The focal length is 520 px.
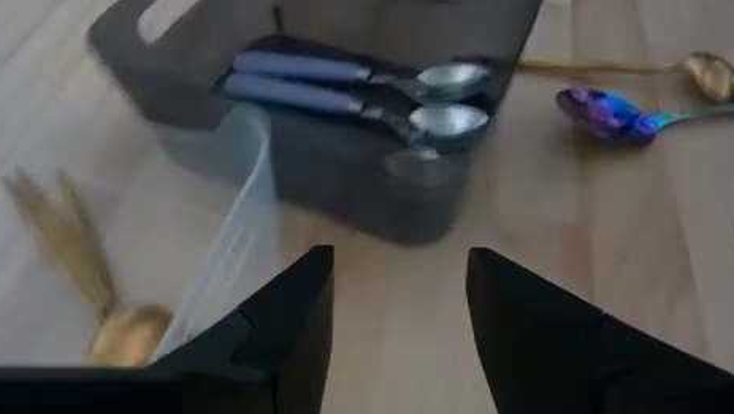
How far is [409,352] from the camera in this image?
0.225 m

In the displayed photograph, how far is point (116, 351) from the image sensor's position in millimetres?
206

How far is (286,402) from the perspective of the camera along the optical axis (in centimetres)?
6.5

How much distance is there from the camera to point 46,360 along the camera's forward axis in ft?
0.752

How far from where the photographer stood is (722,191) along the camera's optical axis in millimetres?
266

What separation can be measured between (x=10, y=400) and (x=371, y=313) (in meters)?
0.207

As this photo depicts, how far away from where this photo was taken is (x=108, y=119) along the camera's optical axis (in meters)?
0.315

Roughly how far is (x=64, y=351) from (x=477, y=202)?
0.687ft

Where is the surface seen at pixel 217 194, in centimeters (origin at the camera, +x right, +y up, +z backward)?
(-8.1, 0.7, -27.9)

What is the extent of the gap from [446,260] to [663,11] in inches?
10.04

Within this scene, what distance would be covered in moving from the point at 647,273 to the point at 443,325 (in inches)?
3.97

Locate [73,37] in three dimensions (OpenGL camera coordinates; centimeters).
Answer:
(-21.4, 12.4, -36.6)

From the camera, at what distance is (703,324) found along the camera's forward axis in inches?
8.96

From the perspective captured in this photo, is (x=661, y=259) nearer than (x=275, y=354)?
No

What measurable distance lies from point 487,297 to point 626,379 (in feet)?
0.120

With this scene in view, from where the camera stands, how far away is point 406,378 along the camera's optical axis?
220mm

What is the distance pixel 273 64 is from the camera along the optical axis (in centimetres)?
32.1

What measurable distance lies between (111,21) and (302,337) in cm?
23.9

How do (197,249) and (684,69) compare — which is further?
(684,69)

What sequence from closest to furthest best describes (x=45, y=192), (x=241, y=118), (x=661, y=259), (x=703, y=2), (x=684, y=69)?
(x=241, y=118), (x=661, y=259), (x=45, y=192), (x=684, y=69), (x=703, y=2)

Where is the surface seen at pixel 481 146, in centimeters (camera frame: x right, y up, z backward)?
(6.5, 3.4, -29.0)

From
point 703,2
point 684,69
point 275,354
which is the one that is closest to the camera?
point 275,354

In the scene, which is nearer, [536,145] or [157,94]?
[157,94]
